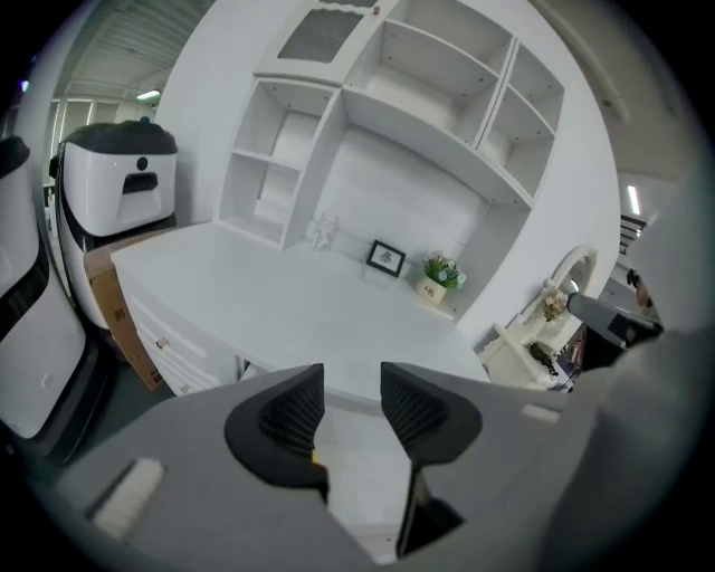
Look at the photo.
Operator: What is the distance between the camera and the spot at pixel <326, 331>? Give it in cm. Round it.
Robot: Around 31 cm
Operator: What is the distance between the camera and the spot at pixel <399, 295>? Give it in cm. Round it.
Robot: Around 58 cm
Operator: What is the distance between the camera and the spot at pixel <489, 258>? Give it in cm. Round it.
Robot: Around 53 cm
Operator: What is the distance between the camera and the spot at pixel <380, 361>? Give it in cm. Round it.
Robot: Around 29 cm
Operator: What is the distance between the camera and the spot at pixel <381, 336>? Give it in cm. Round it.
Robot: Around 36 cm
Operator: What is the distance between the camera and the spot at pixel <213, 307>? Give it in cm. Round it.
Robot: Around 23 cm
